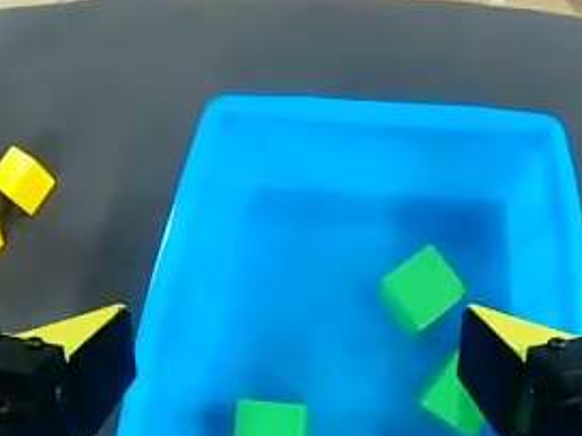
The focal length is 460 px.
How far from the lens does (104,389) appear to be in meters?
0.10

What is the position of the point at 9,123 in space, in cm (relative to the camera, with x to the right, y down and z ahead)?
(-23.6, -7.0, 32.2)

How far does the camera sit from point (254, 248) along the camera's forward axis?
24.7cm

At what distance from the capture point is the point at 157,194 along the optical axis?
27.6 centimetres

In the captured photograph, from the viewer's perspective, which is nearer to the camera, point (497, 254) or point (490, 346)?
point (490, 346)

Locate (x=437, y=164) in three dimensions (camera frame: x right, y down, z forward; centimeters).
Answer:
(7.3, -2.6, 21.7)

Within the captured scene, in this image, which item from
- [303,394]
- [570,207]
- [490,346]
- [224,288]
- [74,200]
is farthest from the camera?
[74,200]

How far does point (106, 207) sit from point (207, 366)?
12.5 cm

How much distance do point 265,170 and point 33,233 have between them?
0.549 ft

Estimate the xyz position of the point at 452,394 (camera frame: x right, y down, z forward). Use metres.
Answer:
(0.065, 0.075, 0.170)

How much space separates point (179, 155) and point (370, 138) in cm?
13.5

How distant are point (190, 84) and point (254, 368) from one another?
0.663 feet

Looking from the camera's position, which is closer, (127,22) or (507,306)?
(507,306)

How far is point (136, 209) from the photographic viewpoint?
0.27m

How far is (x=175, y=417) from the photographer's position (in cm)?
18.7

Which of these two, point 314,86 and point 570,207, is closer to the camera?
point 570,207

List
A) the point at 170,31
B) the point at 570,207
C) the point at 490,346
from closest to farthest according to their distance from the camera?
the point at 490,346 < the point at 570,207 < the point at 170,31

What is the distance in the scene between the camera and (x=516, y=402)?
0.265 ft

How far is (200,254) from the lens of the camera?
0.678 ft

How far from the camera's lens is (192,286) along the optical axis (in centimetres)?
19.9

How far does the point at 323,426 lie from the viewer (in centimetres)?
20.4

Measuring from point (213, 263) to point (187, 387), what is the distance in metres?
0.06

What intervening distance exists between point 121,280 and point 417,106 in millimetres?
189
